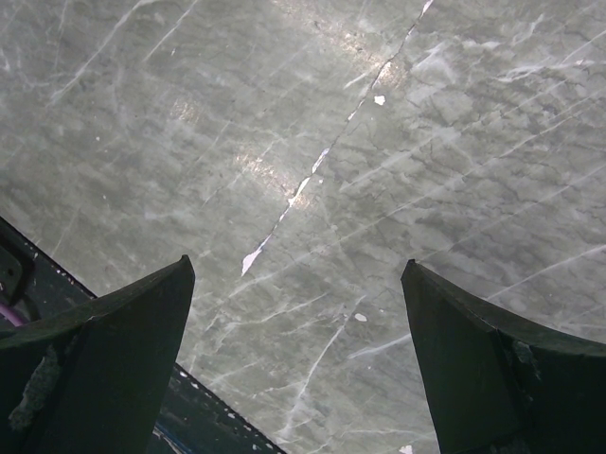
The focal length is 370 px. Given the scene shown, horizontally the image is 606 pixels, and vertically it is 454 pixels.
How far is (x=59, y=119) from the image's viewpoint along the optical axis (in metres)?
0.284

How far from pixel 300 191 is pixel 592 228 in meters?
0.173

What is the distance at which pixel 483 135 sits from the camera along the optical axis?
21.4 centimetres

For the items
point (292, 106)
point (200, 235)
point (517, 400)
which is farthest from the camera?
point (200, 235)

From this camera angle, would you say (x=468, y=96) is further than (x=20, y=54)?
No

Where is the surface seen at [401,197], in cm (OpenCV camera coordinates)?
(5.7, -1.7, 23.3)

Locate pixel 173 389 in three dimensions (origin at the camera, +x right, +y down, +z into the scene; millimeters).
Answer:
(-114, 138, 310)

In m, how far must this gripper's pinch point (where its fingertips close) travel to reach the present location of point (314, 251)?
0.105

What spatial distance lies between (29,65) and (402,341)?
0.342 m

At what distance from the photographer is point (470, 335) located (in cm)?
8.7

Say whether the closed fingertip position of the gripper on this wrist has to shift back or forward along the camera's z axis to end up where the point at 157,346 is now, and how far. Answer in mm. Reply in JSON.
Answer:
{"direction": "back", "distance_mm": 33}

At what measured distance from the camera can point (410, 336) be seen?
250 millimetres

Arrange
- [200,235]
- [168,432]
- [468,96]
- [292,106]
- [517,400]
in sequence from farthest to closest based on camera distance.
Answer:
[168,432]
[200,235]
[292,106]
[468,96]
[517,400]

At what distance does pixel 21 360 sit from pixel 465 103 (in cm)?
22.4

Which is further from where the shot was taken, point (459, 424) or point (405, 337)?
point (405, 337)

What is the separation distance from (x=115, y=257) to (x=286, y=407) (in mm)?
179

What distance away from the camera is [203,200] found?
0.267m

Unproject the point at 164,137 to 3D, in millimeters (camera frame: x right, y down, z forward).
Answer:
(-104, -62, 265)

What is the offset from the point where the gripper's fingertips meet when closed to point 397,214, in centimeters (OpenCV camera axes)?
(6.0, -2.5, 8.6)

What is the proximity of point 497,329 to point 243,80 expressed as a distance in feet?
0.709

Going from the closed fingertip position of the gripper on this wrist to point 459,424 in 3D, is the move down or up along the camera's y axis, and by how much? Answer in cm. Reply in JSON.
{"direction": "down", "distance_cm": 3.2}

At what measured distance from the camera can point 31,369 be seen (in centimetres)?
6.5

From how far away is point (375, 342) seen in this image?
257mm

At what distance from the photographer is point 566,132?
0.203 meters

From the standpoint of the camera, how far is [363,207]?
0.787 feet

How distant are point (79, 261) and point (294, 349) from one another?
19.4cm
